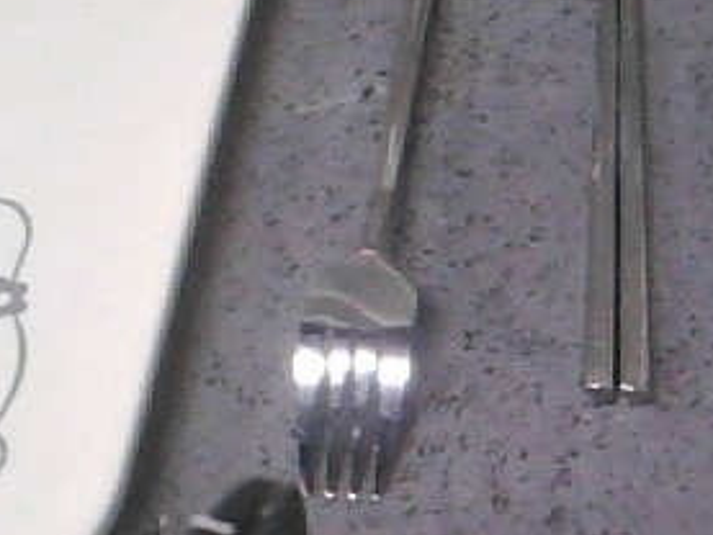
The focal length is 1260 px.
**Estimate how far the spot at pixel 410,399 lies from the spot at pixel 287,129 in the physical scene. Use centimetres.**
8.2 centimetres

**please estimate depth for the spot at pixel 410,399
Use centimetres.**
About 27.0 centimetres.

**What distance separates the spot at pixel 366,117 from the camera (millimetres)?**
Somewhere near 316 millimetres.

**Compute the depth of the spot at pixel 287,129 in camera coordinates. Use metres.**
The depth is 0.315 metres.

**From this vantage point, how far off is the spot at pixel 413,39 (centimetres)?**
Close to 32.1 centimetres.

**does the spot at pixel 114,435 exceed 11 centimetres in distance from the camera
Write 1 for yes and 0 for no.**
1

